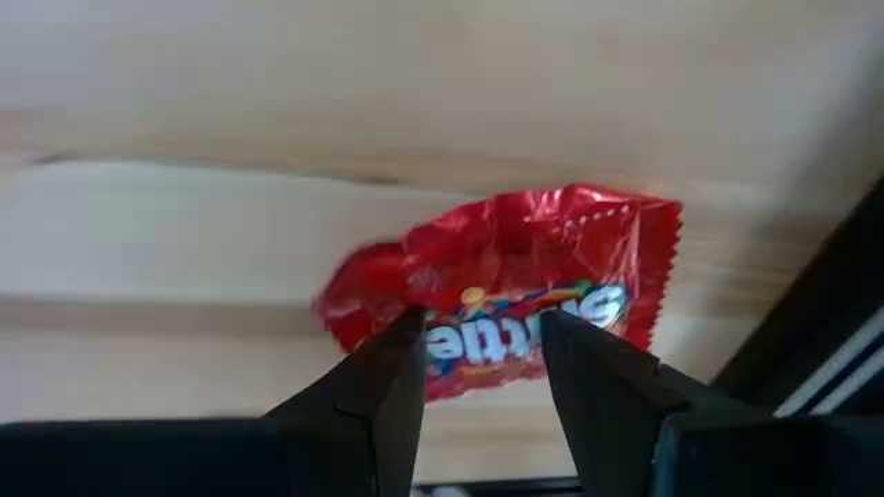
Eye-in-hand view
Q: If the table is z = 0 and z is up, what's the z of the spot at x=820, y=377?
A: 15 mm
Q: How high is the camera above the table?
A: 82 mm
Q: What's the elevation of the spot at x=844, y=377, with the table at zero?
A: 16 mm
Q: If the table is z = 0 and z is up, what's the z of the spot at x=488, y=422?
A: 0 mm
